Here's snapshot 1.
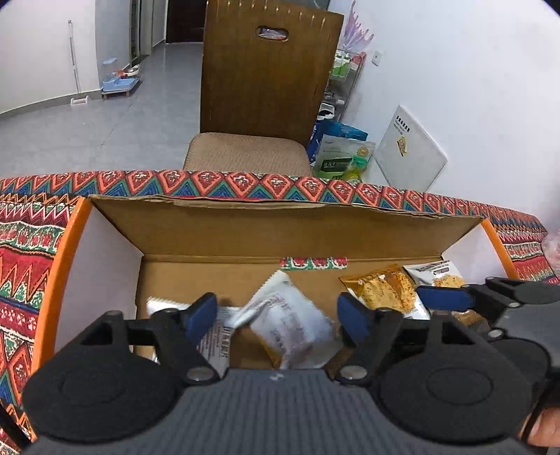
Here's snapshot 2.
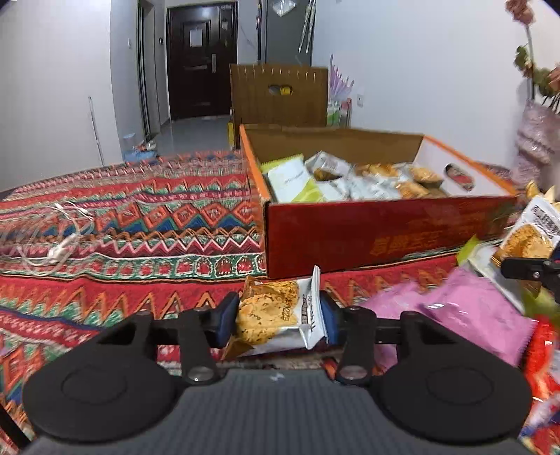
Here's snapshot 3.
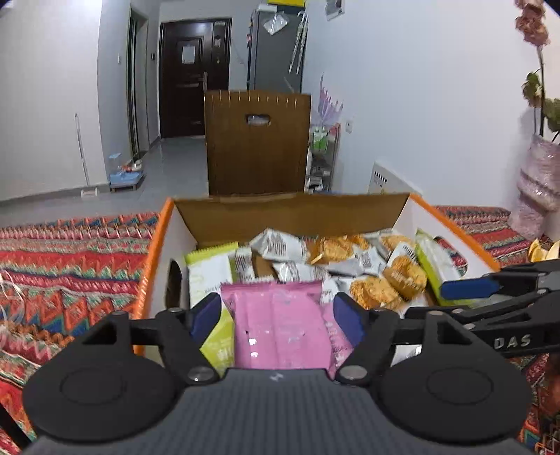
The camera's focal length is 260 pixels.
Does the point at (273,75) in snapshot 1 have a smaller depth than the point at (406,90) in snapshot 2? Yes.
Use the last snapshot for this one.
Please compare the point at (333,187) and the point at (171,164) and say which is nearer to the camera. The point at (333,187).
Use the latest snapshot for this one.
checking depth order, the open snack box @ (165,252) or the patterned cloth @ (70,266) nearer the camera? The open snack box.
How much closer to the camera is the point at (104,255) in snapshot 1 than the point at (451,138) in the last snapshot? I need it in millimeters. 651 millimeters.
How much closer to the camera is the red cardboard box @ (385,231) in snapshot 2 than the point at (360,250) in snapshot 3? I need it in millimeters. 84 millimeters.
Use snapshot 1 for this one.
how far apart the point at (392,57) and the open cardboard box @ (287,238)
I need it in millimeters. About 1402 millimeters.
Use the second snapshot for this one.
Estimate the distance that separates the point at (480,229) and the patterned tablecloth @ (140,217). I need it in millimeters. About 407 millimeters.
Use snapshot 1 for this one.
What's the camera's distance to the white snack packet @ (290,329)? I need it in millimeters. About 135 millimeters.
